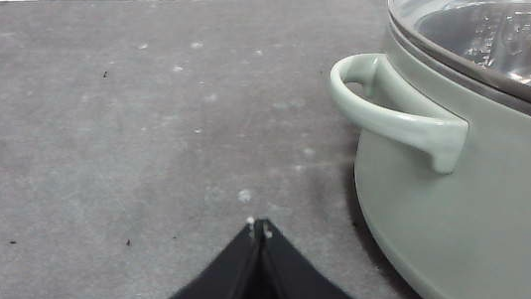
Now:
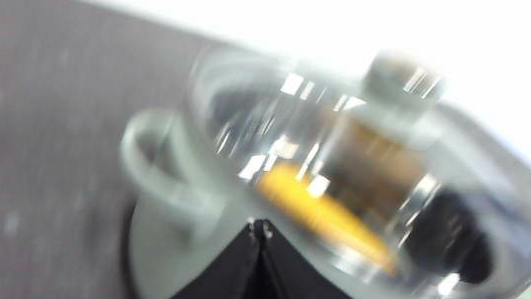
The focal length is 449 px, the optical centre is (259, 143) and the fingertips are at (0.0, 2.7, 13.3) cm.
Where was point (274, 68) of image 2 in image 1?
out of view
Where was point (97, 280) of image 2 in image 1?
[333, 236]
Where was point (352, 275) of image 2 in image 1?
out of view
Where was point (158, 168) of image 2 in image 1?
[374, 103]
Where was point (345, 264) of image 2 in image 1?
out of view
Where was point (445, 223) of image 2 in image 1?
out of view
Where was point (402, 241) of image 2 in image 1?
out of view
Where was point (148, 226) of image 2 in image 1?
[376, 164]
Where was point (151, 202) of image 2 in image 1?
[374, 135]
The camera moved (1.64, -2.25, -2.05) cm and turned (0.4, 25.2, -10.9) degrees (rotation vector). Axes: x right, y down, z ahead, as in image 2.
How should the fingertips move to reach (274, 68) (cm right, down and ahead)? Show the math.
Match in image 1: out of view, so can't triangulate
Depth by eye ~ 36.2 cm
Right of the camera = (x - centre x) * depth / focal length = (274 - 259) * 36.2 / 449 = 1.2 cm
Down from the camera = (y - centre y) * depth / focal length = (68 - 143) * 36.2 / 449 = -6.0 cm
From the fingertips = (right, down, depth) - fingertips = (1.2, -6.0, 36.2) - (0.0, 2.7, 13.3) = (1.2, -8.7, 22.9) cm
Between the fingers? no
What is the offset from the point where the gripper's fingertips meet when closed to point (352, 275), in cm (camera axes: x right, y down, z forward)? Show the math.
Match in image 1: out of view, so can't triangulate
Depth by eye ~ 20.2 cm
Right of the camera = (x - centre x) * depth / focal length = (352 - 259) * 20.2 / 449 = 4.2 cm
Down from the camera = (y - centre y) * depth / focal length = (275 - 143) * 20.2 / 449 = 5.9 cm
From the fingertips = (right, down, depth) - fingertips = (4.2, 5.9, 20.2) - (0.0, 2.7, 13.3) = (4.2, 3.2, 6.9) cm
Between the fingers? no
